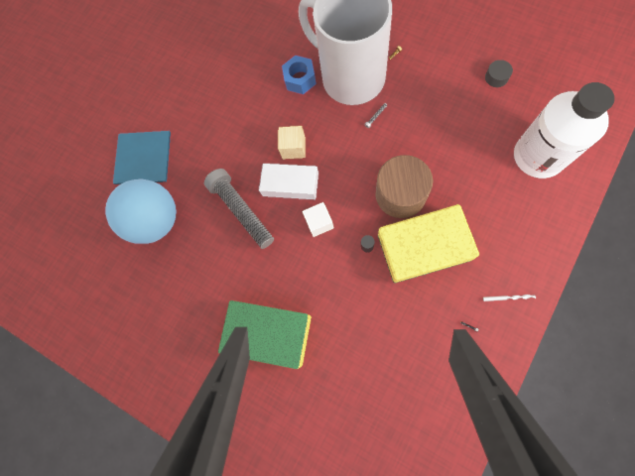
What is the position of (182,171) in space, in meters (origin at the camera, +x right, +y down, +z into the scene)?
(-0.172, -0.085, 0.523)

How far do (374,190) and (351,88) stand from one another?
12.4 cm

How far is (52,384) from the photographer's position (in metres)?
1.407

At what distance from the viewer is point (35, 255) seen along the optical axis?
1.692 ft

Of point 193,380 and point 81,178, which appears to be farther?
point 81,178

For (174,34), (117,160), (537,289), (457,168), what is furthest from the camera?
(174,34)

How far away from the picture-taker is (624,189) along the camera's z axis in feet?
4.487

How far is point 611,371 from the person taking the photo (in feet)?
4.081

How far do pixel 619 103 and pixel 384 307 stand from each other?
0.370 metres

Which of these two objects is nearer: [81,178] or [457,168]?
[457,168]

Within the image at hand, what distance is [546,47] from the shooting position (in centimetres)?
51.3

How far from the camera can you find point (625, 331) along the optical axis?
1.266 m

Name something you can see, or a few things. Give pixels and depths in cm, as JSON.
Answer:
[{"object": "cylinder", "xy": [403, 185], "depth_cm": 44.0}, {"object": "sponge", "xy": [269, 332], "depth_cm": 43.4}, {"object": "cap", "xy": [367, 243], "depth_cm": 45.3}, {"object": "bolt", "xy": [475, 329], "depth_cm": 43.8}, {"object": "block", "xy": [317, 219], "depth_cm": 46.2}]

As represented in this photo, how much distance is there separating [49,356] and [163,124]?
1.036 feet

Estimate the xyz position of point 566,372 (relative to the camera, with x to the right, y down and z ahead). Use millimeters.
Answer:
(760, 411, 1256)

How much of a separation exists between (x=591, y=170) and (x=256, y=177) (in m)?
0.392

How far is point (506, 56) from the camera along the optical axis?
51.5cm

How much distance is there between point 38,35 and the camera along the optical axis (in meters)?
0.599
